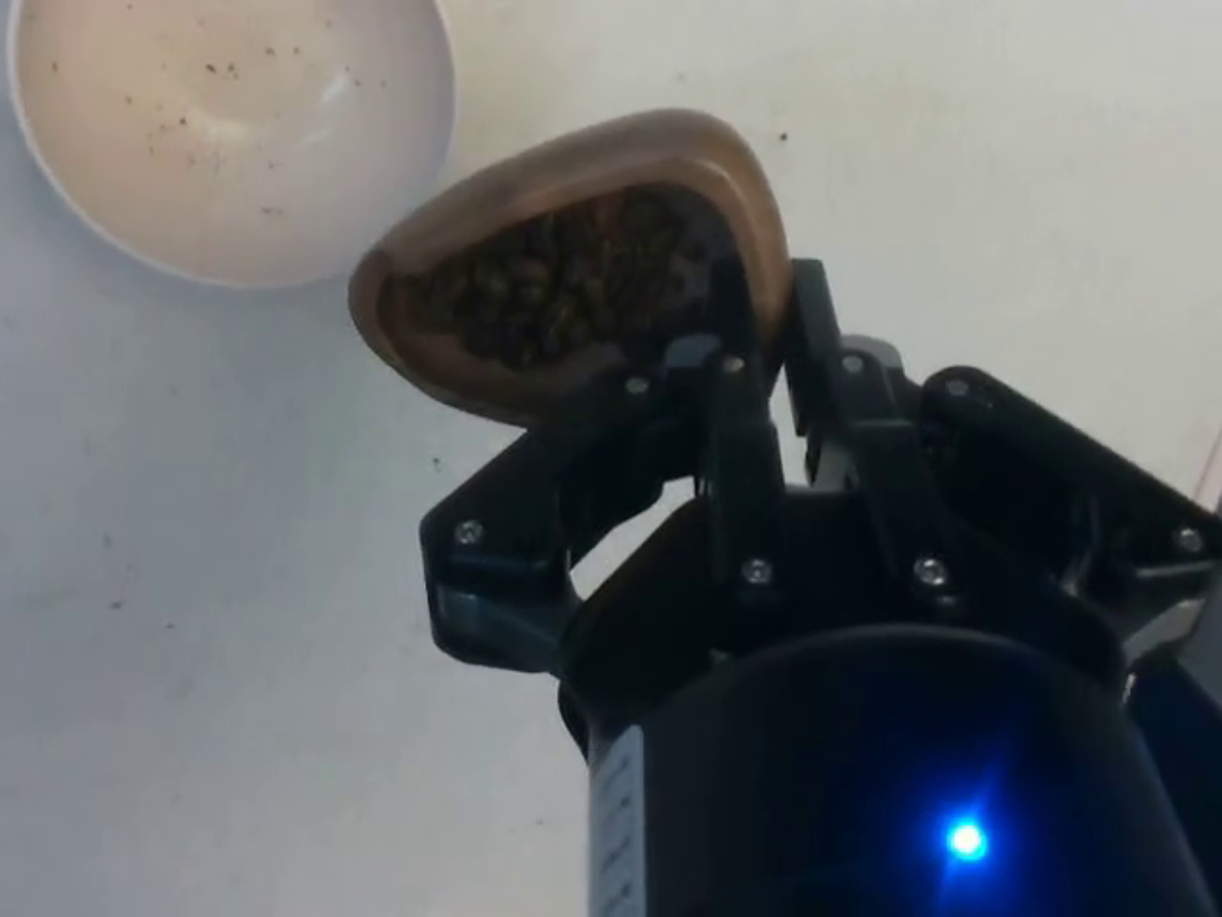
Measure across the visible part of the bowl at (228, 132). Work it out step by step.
Real size ≈ 11.4 cm
Edge pixels: (27, 144), (447, 144)
Apparent size = 447 - 27 = 420 px
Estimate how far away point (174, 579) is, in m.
0.47
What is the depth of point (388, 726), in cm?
54.9
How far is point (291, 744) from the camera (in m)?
0.54
